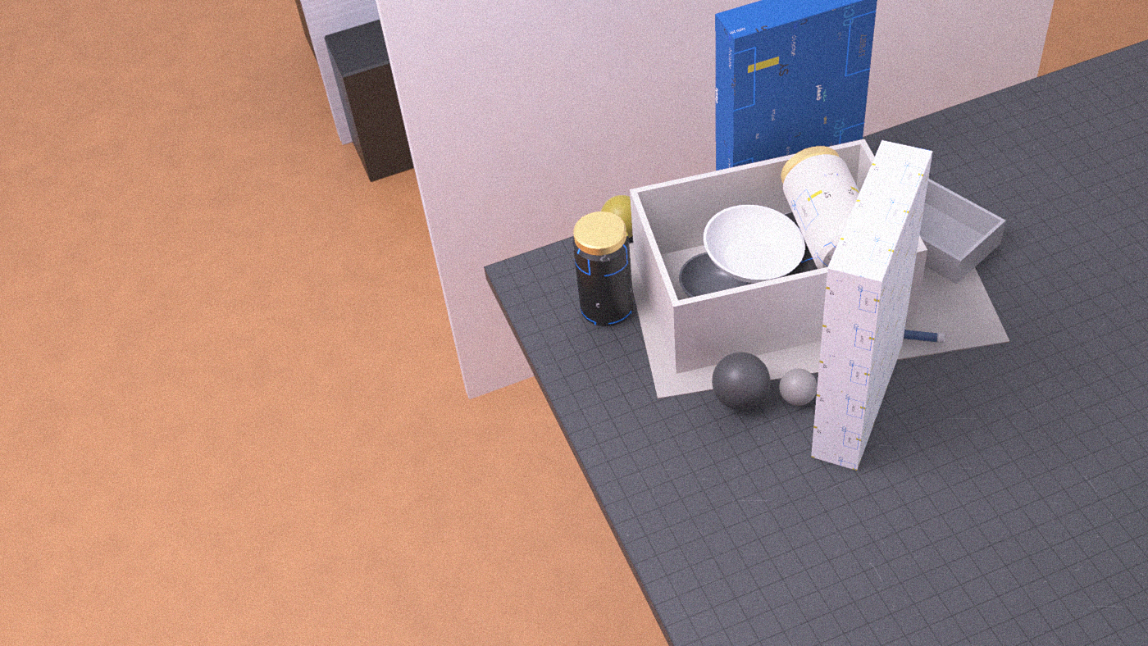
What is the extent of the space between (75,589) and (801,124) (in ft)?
4.632

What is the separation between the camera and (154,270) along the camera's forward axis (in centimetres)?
269.4

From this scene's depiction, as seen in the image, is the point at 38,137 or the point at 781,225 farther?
the point at 38,137

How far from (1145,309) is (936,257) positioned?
0.250 m

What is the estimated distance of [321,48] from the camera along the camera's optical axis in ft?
8.883

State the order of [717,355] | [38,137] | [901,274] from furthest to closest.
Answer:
1. [38,137]
2. [717,355]
3. [901,274]

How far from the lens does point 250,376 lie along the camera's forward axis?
2.487 m

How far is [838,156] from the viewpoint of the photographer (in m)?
1.600

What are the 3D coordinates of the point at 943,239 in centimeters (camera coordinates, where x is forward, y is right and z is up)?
(169.6, 46.8, 10.5)

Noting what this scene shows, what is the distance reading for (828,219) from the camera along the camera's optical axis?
1.534 meters

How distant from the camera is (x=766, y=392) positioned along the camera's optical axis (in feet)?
4.985

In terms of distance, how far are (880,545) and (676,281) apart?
0.438 m

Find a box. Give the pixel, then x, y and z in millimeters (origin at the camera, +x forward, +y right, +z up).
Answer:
(790, 77), at (1608, 260, 295)

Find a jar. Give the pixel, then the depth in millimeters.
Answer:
(820, 198), 1553 millimeters

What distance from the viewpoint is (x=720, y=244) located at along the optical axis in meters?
1.620

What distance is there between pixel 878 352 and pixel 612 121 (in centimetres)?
81.5

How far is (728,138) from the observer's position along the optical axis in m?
1.665

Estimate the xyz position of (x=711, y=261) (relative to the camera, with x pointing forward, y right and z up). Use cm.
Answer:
(168.2, 17.2, 7.7)
